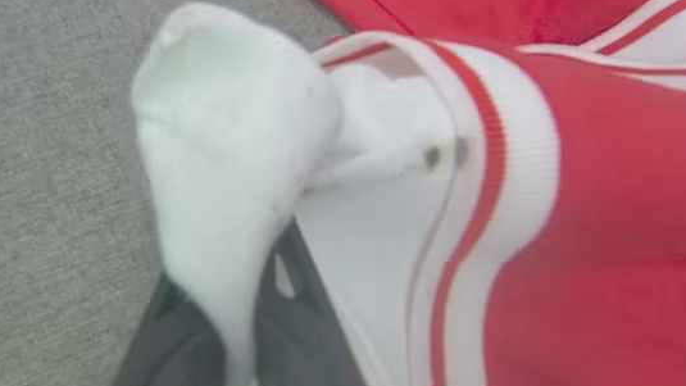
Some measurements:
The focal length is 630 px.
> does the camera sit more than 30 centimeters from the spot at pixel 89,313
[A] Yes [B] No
[B]
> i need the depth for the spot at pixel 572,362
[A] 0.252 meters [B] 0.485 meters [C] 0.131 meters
[C]
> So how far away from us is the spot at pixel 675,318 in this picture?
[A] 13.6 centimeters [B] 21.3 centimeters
[A]
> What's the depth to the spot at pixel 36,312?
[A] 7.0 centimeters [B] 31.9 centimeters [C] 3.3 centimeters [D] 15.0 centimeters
[D]
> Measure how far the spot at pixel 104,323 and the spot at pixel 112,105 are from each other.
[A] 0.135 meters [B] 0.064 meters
[B]
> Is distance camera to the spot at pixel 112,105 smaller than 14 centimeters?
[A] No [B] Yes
[A]
